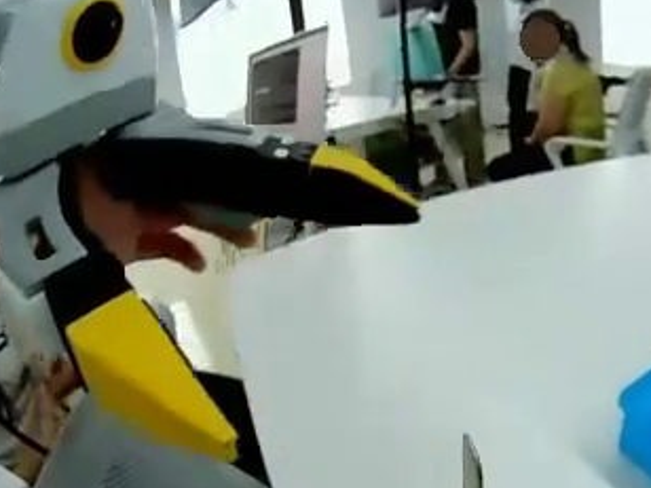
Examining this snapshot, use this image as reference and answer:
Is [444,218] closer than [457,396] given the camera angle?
No

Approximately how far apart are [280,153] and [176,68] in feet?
14.674

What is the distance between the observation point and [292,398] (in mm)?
404

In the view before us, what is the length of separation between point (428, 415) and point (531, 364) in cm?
10.9

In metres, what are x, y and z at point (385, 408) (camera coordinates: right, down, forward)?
(0.047, 0.139, 0.358)

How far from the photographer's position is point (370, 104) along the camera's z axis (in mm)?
2806

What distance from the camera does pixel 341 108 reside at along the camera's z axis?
9.681ft

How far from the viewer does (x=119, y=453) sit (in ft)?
0.794

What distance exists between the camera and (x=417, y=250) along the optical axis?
2.053 ft

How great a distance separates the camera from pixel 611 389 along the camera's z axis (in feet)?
0.979

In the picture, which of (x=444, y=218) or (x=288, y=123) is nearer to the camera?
(x=444, y=218)

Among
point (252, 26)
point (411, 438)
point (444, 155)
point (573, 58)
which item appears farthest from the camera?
point (252, 26)

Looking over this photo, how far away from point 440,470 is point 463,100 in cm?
232.1

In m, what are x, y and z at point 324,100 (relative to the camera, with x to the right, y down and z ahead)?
(-0.014, -0.250, 0.760)

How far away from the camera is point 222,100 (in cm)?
418.4

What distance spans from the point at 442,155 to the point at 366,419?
2.260 metres

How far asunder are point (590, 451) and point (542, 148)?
175.4 centimetres

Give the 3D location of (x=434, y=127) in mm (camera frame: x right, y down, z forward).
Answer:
(524, -607, 2210)

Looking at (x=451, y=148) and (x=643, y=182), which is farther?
(x=451, y=148)

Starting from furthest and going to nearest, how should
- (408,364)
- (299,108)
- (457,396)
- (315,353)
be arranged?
(299,108), (315,353), (408,364), (457,396)

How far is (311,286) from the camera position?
603 mm

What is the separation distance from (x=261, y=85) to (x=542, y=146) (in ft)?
4.348

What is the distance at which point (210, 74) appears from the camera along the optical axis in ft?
13.410
